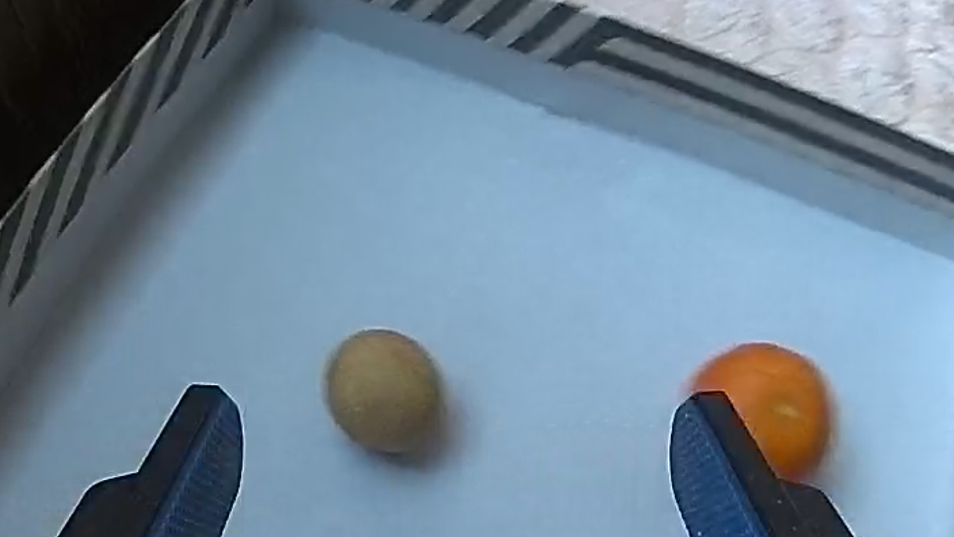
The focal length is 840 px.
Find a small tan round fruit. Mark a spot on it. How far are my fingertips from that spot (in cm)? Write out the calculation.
Where the fingertips would meet: at (450, 426), depth ≈ 13.1 cm
Small tan round fruit: at (384, 383), depth ≈ 16.2 cm
Ahead = object depth - fingertip depth = 16.2 - 13.1 = 3.1 cm
Right of the fingertips ≈ -1.3 cm
Down from the fingertips ≈ 0.0 cm
Total distance = √(ahead² + right² + down²) = √(3.1² + (-1.3)² + 0.0²) = 3.4 cm
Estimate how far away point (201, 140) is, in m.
0.217
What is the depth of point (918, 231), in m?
0.207
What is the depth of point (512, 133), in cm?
22.7
